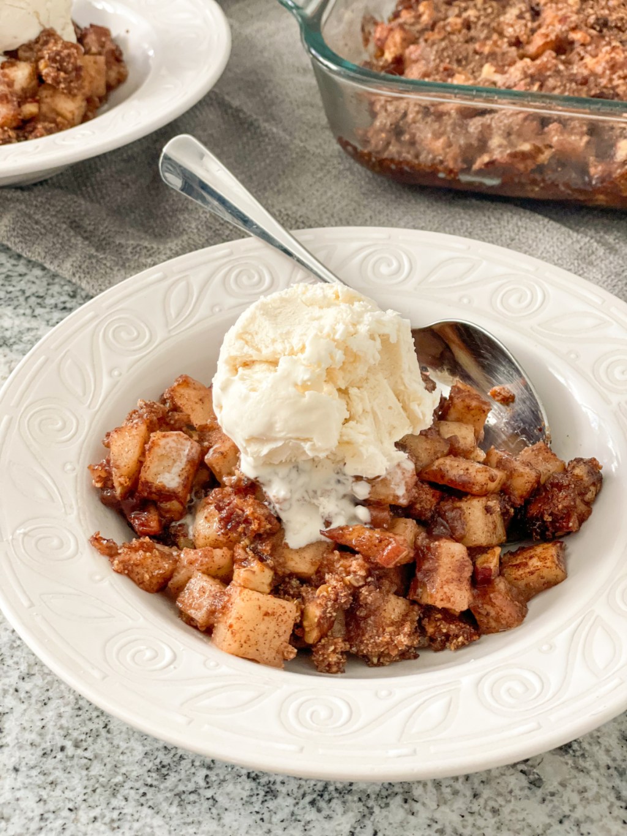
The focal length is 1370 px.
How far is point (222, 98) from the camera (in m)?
0.655
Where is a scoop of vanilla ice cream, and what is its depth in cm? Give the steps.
Location: (318, 402)
Edges: (318, 284), (318, 538)
Span in the image = 538 - 284 = 254 px
Real span ≈ 7.7 cm
Distance from the camera = focal length * real span / span in the image = 1370 * 7.7 / 254 = 41.5 cm
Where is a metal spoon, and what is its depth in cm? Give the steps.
Location: (430, 342)
Edges: (162, 151), (547, 425)
Span in the image = sqrt((547 - 162)^2 + (425 - 151)^2) = 473 px
Real span ≈ 16.7 cm
Distance from the camera = focal length * real span / span in the image = 1370 * 16.7 / 473 = 48.4 cm
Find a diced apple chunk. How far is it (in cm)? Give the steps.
Location: (256, 626)
Edges: (222, 609), (295, 650)
Span in the image = sqrt((295 - 222)^2 + (650 - 609)^2) = 84 px
Real span ≈ 2.4 cm
Distance from the camera = focal length * real span / span in the image = 1370 * 2.4 / 84 = 39.1 cm
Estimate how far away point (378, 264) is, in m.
0.501
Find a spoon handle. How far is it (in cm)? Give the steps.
Location: (229, 199)
Edges: (164, 147), (343, 283)
Span in the image = sqrt((343 - 164)^2 + (283 - 147)^2) = 225 px
Real span ≈ 8.4 cm
Distance from the camera = focal length * real span / span in the image = 1370 * 8.4 / 225 = 51.1 cm
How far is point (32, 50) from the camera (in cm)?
59.2
